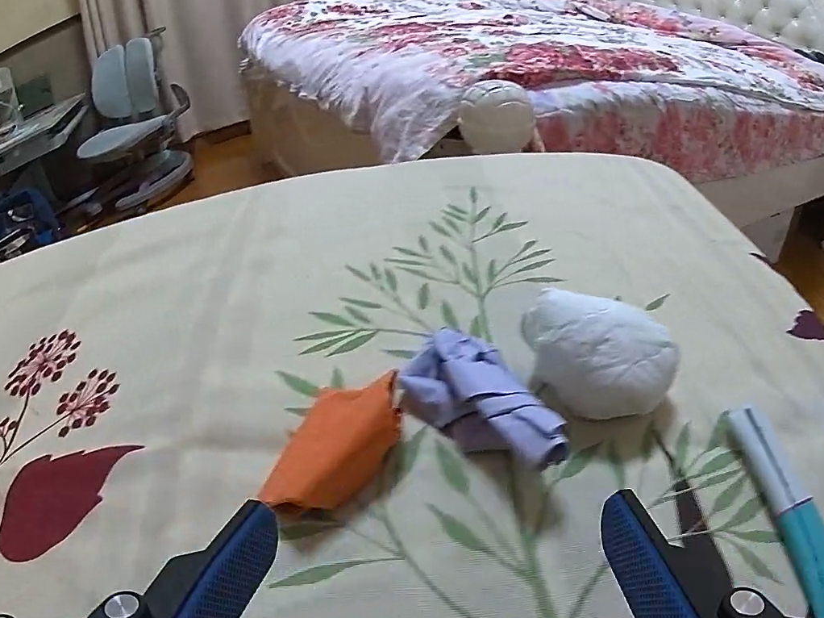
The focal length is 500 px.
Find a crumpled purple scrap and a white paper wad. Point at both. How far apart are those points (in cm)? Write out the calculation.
Crumpled purple scrap: pixel (484, 401), depth: about 15.9 cm
White paper wad: pixel (601, 365), depth: about 15.8 cm
Difference across the image: about 4.1 cm
Depth difference = 15.9 - 15.8 = 0.1 cm
Total distance = sqrt(difference across the image^2 + depth difference^2) = sqrt(4.1^2 + 0.1^2) = 4.1 cm
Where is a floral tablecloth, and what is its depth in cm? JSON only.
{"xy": [125, 284], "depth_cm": 26.7}
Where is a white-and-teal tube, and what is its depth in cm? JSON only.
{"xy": [794, 510], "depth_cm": 13.3}
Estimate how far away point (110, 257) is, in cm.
29.5
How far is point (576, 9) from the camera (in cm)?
162.5
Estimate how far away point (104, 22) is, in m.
1.590
